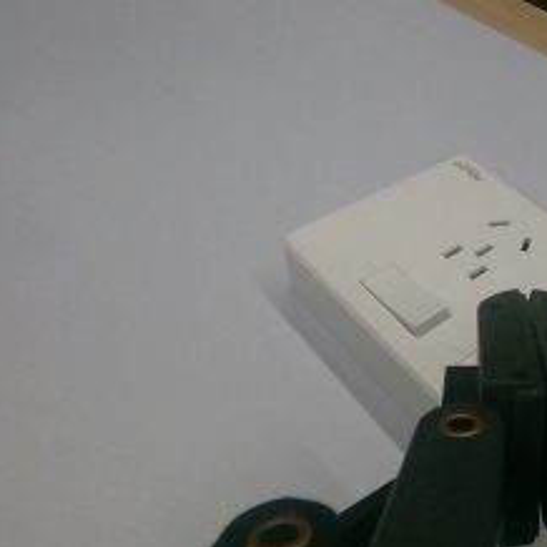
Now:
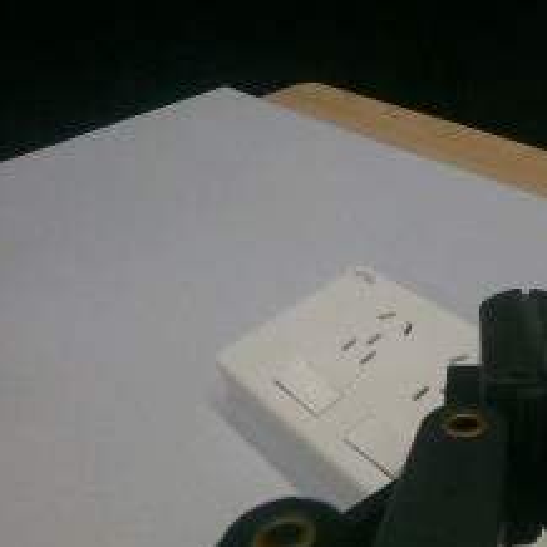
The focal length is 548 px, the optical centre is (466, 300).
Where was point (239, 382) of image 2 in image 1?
[314, 275]
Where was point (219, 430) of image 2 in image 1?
[277, 328]
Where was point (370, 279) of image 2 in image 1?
[475, 175]
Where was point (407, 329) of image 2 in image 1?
[525, 245]
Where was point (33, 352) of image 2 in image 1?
[47, 192]
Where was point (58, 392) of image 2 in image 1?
[78, 247]
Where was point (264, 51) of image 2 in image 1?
out of view
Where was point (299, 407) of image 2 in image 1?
[394, 321]
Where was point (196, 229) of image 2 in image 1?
[248, 78]
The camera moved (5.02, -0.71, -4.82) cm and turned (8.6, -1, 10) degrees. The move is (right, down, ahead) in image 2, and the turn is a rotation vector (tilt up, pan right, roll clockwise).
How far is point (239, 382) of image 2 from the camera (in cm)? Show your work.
In image 1: (314, 275)
Lens distortion: small
Without the rotation = (314, 275) rotated by (-8.6, 1, -10) degrees = (328, 383)
Parallax in x = 328 - 239 = 89 px
Pixels from centre = 328 - 466 = -138 px
Depth = (focal length * move right - pixels from centre * move ahead) / parallax = (548 * 5.02 - (-138) * (-4.82)) / 89 = (2750.96 - 665.16) / 89 = 2085.8 / 89 = 23.4 cm
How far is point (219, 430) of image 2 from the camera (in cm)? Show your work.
In image 1: (277, 328)
Lens distortion: small
Without the rotation = (277, 328) rotated by (-8.6, 1, -10) degrees = (298, 443)
Parallax in x = 298 - 219 = 79 px
Pixels from centre = 298 - 466 = -168 px
Depth = (focal length * move right - pixels from centre * move ahead) / parallax = (548 * 5.02 - (-168) * (-4.82)) / 79 = (2750.96 - 809.76) / 79 = 1941.2 / 79 = 24.6 cm
